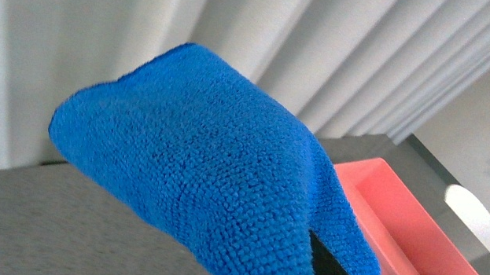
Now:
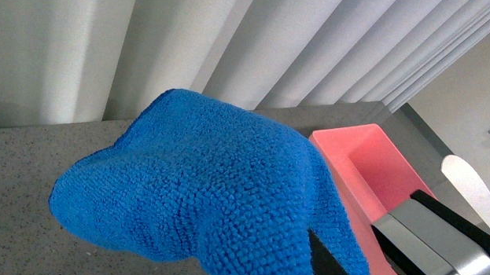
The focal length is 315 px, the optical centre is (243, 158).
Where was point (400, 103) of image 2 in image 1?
[404, 135]
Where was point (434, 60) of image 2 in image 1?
[434, 98]
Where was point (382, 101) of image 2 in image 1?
[387, 134]
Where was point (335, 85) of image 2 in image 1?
[343, 122]
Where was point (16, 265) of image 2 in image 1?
out of view
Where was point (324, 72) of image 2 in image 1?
[334, 112]
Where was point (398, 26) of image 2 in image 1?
[400, 71]
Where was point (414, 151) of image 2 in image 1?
[419, 182]
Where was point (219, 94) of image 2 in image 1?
hidden
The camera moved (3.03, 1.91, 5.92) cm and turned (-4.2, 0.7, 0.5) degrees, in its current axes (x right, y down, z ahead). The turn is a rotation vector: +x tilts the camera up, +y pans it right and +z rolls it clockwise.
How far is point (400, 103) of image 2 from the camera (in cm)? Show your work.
Same point in image 1: (404, 135)
Lens distortion: small
Corrected for the turn = (404, 135) rotated by (4.2, -0.7, -0.5) degrees = (400, 110)
Parallax in y = 110 - 103 = 7 px, too small to triangulate
Estimated depth: about 99.0 cm
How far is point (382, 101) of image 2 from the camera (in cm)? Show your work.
Same point in image 1: (387, 134)
Lens distortion: small
Corrected for the turn = (387, 134) rotated by (4.2, -0.7, -0.5) degrees = (383, 110)
Parallax in y = 110 - 101 = 9 px, too small to triangulate
Estimated depth: about 100.8 cm
